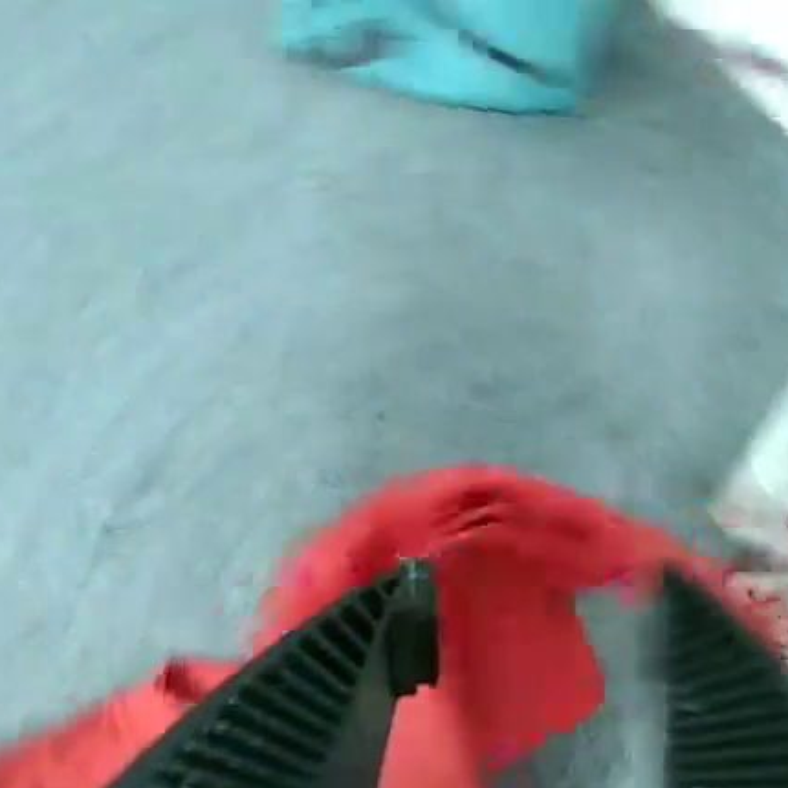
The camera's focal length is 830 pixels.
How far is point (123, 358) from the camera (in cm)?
35.9
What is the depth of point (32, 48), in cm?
40.8
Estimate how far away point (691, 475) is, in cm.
33.2
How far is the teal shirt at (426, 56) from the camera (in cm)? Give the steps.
Physical span ≈ 14.3 cm
Endpoints: (292, 56), (591, 56)
Span in the image = 591 - 292 = 299 px
Distance = focal length * physical span / span in the image = 830 * 14.3 / 299 = 39.7 cm
